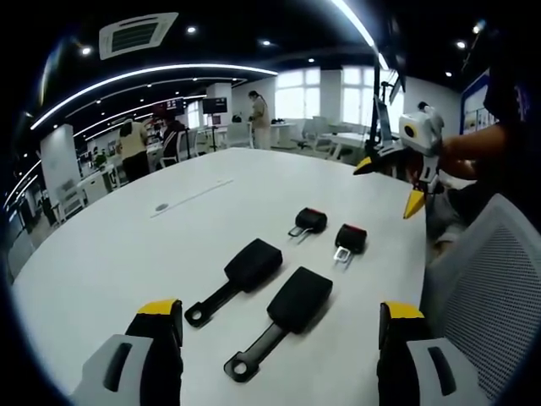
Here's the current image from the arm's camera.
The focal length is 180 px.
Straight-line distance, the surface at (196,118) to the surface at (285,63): 3.597 metres.
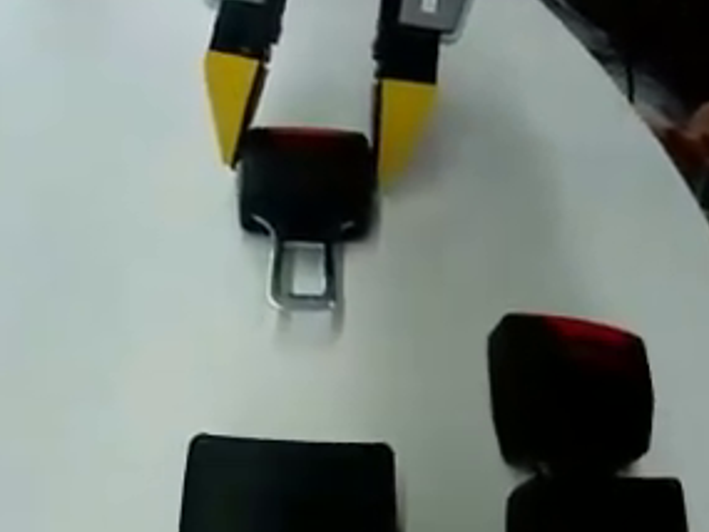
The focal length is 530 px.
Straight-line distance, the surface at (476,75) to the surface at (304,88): 0.117 metres.
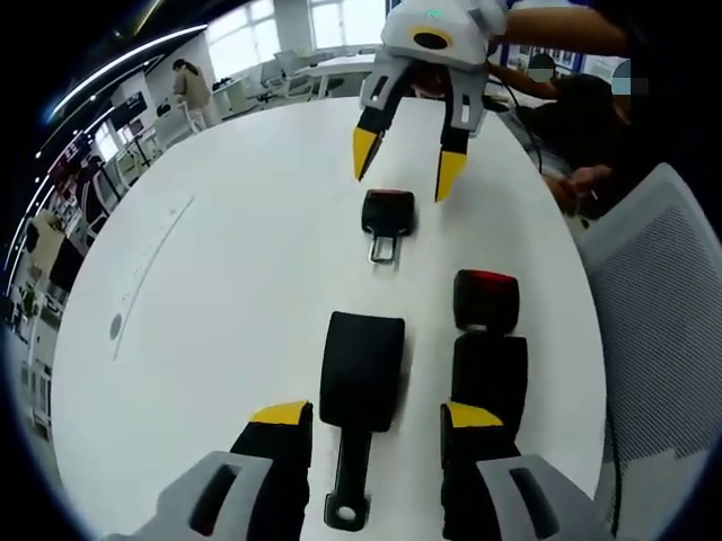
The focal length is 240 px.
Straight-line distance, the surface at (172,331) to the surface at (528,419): 0.345 metres.
